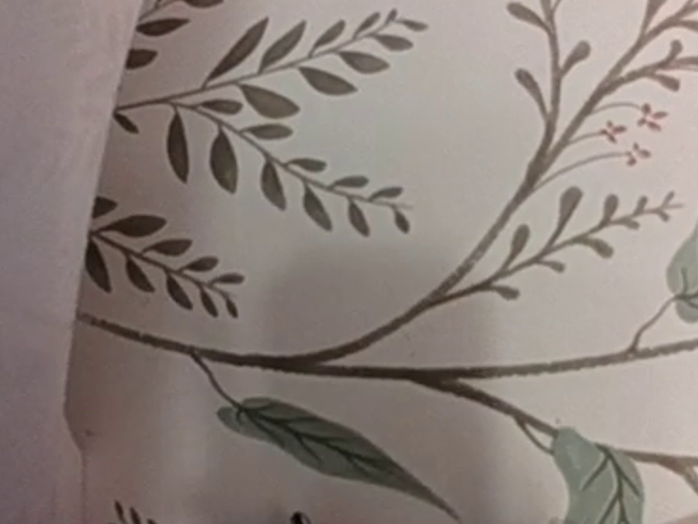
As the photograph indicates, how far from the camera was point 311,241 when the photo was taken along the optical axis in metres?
0.10

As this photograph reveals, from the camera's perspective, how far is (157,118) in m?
0.11

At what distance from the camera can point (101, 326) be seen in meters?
0.11

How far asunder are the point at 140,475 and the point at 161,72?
0.234ft

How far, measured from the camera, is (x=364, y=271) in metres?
0.10

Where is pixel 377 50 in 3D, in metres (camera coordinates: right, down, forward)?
(0.004, -0.037, 0.108)

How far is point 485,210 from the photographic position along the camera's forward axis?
10.3 cm

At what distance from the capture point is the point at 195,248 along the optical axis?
10.8cm

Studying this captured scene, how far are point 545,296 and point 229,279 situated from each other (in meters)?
0.05

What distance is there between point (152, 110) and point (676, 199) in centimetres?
9.4

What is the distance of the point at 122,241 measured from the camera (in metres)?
0.11

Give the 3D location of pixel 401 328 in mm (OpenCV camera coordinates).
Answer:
(8, 11, 102)

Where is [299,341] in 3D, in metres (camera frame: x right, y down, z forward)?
(-0.008, 0.013, 0.104)

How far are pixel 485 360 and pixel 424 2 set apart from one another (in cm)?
6.3

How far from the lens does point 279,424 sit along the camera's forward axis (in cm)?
10.3

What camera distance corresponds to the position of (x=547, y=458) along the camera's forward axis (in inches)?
3.83

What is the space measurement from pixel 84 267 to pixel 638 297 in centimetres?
9.6

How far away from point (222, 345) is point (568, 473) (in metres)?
0.06
